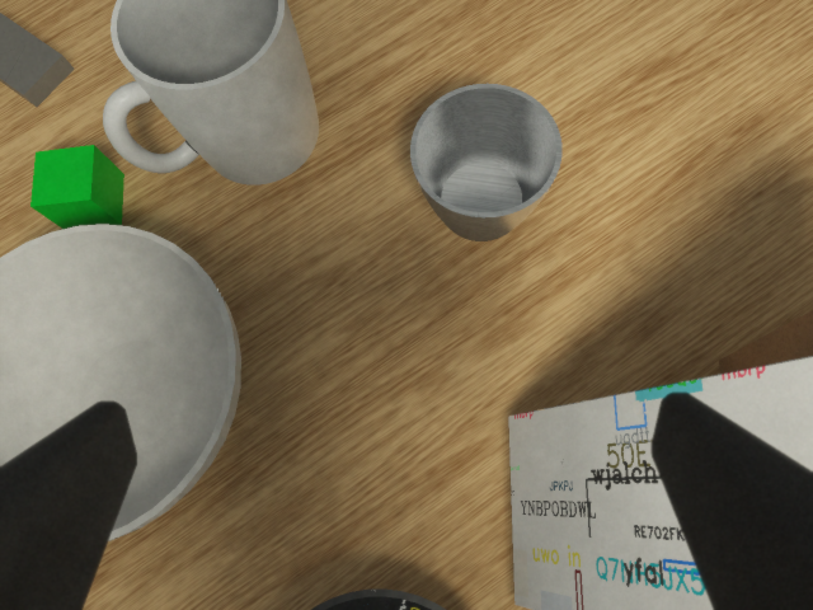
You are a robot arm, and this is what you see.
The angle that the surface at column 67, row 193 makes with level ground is 0 deg.
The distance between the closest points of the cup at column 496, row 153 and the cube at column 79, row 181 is 167mm.
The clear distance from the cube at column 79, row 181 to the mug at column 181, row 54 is 26mm.
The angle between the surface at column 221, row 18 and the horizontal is 88 deg.
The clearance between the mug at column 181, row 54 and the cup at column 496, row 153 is 61mm.
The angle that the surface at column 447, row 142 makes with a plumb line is 13 deg.
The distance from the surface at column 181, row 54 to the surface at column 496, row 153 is 172mm.
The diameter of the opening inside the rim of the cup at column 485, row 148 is 64mm.
